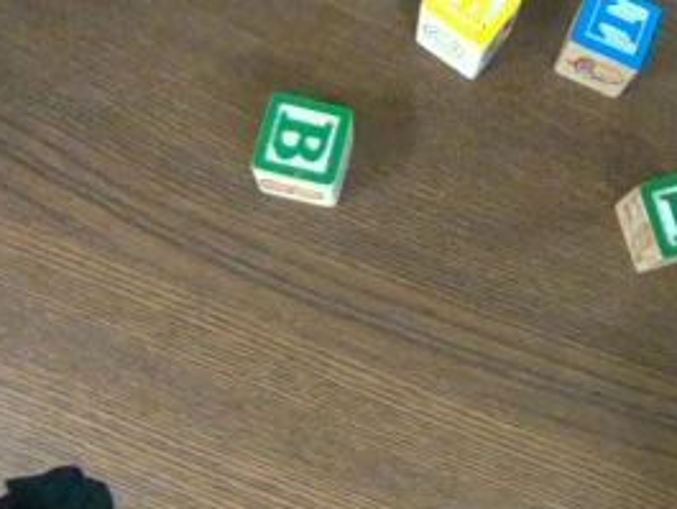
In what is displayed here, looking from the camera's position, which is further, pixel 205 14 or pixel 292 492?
pixel 205 14

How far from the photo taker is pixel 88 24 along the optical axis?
353 millimetres

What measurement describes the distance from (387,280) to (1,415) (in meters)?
0.14

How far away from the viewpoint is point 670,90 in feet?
1.11

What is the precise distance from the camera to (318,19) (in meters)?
0.35

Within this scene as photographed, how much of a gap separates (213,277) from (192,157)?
48mm

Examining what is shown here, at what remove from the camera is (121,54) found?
349mm

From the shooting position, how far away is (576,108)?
0.34 metres

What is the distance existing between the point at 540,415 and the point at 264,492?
4.12 inches

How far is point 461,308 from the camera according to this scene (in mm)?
324

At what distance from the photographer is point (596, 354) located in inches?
12.49

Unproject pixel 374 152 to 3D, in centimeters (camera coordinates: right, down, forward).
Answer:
(1.5, -4.1, 33.7)

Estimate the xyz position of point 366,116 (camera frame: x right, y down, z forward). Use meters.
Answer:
(0.012, -0.056, 0.341)

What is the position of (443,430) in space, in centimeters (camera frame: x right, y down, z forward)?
(4.0, 6.6, 31.4)

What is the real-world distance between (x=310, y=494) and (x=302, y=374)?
0.141 ft

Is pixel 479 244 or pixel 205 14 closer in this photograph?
pixel 479 244

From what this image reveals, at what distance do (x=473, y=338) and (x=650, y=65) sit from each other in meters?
0.14

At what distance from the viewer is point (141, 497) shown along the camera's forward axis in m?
0.32

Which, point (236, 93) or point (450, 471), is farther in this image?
point (236, 93)

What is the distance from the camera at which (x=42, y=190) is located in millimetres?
339

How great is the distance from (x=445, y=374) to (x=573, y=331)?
5.3 cm
